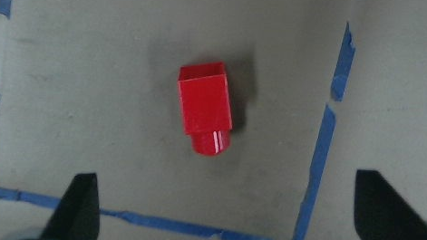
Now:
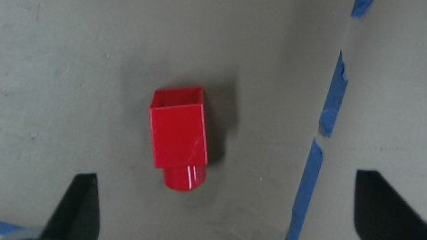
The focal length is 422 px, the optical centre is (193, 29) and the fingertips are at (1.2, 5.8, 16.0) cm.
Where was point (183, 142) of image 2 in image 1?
[209, 110]
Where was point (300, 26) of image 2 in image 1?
[309, 1]
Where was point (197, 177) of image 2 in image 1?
[222, 141]
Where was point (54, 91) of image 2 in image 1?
[89, 73]
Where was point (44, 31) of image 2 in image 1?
[78, 18]
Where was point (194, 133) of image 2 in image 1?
[219, 102]
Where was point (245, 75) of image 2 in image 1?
[261, 49]
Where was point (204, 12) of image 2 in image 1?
out of view
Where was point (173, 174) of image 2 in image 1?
[201, 139]
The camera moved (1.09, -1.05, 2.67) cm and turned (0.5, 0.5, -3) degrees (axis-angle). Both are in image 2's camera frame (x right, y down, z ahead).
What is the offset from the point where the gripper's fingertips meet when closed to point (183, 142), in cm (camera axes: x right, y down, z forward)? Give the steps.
In image 1: (209, 110)
Lens distortion: small
Without the rotation = (209, 110) rotated by (-0.5, -0.5, 3) degrees = (201, 114)
Disparity in y = 114 − 142 = -28 px
Pixels from centre = 114 − 29 = 85 px
Depth = (focal length × move down − pixels from centre × move ahead) / disparity = (422 × (-1.05) − 85 × 2.67) / (-28) = (-443.1 − 226.95) / (-28) = -670.05 / (-28) = 23.9 cm
Right of the camera = (x − centre x) × depth / focal length = (183 − 193) × 23.9 / 422 = -0.6 cm
Down from the camera = (y − centre y) × depth / focal length = (142 − 29) × 23.9 / 422 = 6.4 cm
From the fingertips = (right, down, depth) − fingertips = (-0.6, 6.4, 23.9) − (1.2, 5.8, 16.0) = (-1.8, 0.6, 7.9) cm
Would closing now pinch that exact spot? no
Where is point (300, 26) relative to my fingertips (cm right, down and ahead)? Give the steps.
In image 1: (309, 1)
Lens distortion: small
Without the rotation = (309, 1) rotated by (-0.5, -0.5, 3) degrees = (306, 11)
Disparity in y = 11 − 26 = -15 px
Pixels from centre = 11 − 29 = -18 px
Depth = (focal length × move down − pixels from centre × move ahead) / disparity = (422 × (-1.05) − (-18) × 2.67) / (-15) = (-443.1 − (-48.06)) / (-15) = -395.04 / (-15) = 26.3 cm
Right of the camera = (x − centre x) × depth / focal length = (300 − 193) × 26.3 / 422 = 6.7 cm
Down from the camera = (y − centre y) × depth / focal length = (26 − 29) × 26.3 / 422 = -0.2 cm
From the fingertips = (right, down, depth) − fingertips = (6.7, -0.2, 26.3) − (1.2, 5.8, 16.0) = (5.5, -6.0, 10.3) cm
Would closing now pinch that exact spot? no
